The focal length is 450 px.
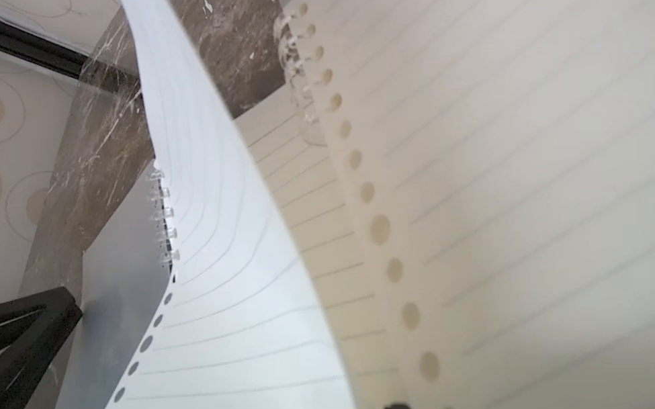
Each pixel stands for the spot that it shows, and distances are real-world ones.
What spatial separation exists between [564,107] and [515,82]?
0.013 metres

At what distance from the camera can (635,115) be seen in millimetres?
77

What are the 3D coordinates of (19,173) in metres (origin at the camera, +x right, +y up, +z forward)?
(-0.437, 0.045, 0.711)

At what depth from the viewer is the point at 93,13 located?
0.673 metres

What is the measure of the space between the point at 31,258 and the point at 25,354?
0.347 m

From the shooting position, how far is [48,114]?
748mm

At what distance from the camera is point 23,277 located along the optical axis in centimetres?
62.2

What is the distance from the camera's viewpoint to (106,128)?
1.537 ft

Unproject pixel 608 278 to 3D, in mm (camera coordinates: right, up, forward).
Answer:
(52, -13, 77)

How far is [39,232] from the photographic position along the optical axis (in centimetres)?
62.4

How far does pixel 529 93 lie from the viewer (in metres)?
0.094

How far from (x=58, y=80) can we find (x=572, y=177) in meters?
0.848

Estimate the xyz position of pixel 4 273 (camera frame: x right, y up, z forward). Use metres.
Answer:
(-0.430, -0.084, 0.678)

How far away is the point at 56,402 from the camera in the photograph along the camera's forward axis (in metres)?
0.358

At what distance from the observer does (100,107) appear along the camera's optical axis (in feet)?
1.716
